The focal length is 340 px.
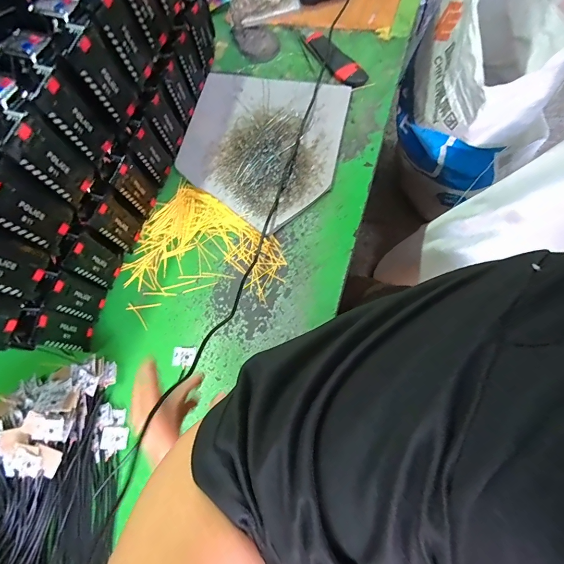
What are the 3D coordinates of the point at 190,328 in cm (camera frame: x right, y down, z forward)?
(-13.0, 6.7, 48.8)

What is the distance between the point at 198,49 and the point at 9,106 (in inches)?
14.05

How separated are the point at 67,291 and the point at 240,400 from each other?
1.194 feet

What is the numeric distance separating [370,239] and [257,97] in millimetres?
744

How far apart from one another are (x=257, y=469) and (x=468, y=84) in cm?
67.8

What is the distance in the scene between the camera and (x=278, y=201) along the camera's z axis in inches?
20.45

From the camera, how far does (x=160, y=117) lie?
503 millimetres

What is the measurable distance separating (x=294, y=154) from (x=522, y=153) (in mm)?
656

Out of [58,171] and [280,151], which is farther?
[280,151]

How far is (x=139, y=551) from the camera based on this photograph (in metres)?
0.147

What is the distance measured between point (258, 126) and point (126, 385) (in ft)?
1.474

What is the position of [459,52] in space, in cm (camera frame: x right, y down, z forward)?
(32.0, -41.4, 61.4)

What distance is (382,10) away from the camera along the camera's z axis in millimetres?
624

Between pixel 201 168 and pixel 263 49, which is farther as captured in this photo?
pixel 263 49

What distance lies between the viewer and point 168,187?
1.853ft

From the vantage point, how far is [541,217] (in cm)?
57.7

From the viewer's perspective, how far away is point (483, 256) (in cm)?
67.6

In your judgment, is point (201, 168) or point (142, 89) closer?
point (142, 89)

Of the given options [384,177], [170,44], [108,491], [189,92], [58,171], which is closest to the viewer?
[58,171]

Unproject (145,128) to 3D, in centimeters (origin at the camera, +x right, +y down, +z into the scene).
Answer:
(-19.3, -21.6, 48.2)

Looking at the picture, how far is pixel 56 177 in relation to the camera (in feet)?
1.172

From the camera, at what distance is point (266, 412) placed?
0.507 ft

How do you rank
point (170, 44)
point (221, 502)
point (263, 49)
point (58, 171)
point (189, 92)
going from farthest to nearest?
1. point (263, 49)
2. point (189, 92)
3. point (170, 44)
4. point (58, 171)
5. point (221, 502)
